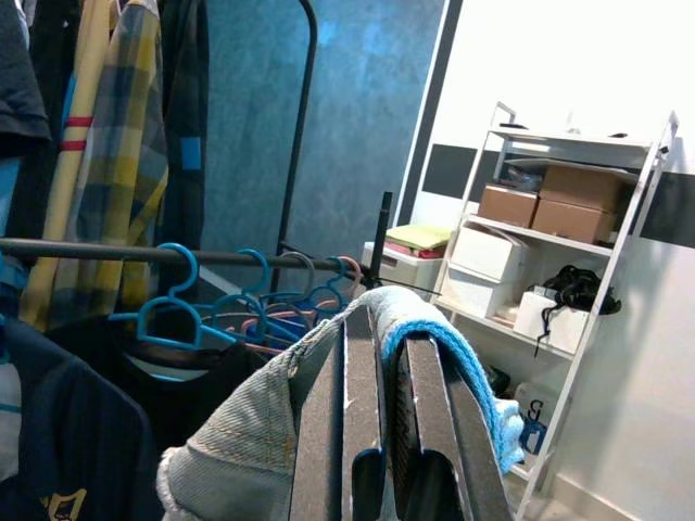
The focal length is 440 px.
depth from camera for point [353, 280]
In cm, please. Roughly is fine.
76 cm
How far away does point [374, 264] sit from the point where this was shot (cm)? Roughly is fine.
76 cm
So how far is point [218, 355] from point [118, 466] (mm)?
159 mm
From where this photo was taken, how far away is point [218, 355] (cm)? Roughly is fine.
54 cm
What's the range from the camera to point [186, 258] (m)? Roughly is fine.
0.54 m
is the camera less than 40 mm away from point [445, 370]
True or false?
false
